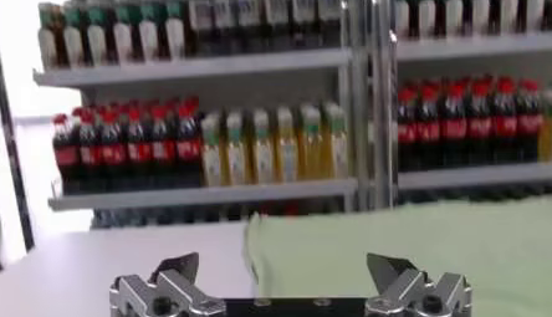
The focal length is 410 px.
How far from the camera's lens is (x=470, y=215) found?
0.560 metres

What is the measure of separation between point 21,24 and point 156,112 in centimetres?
58.2

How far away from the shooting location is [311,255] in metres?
0.490

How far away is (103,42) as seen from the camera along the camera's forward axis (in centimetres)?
77.5

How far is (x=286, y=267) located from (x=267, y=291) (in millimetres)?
49

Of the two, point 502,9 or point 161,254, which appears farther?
point 502,9

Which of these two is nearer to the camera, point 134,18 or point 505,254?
point 505,254

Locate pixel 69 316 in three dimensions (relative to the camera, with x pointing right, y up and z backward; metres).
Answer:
(-0.208, -0.158, -0.399)

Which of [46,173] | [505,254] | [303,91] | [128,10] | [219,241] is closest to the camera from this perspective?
[505,254]

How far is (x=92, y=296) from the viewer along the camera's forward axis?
16.94 inches

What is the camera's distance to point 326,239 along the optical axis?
52.4 centimetres

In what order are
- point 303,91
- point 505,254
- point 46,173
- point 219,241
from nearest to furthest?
point 505,254
point 219,241
point 303,91
point 46,173

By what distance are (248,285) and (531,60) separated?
0.893 m

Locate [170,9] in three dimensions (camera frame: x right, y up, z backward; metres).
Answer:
(-0.199, 0.281, -0.762)

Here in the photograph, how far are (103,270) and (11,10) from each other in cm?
94.0

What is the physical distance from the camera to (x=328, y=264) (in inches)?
18.50

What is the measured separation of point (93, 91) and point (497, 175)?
0.891m

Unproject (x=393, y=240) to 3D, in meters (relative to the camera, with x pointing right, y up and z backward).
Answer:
(0.145, -0.102, -0.510)

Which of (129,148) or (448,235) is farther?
(129,148)

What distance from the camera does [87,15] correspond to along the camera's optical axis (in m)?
0.785

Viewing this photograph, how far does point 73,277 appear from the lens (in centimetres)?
46.8

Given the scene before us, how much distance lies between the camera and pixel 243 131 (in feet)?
2.671

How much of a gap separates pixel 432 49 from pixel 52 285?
0.727m
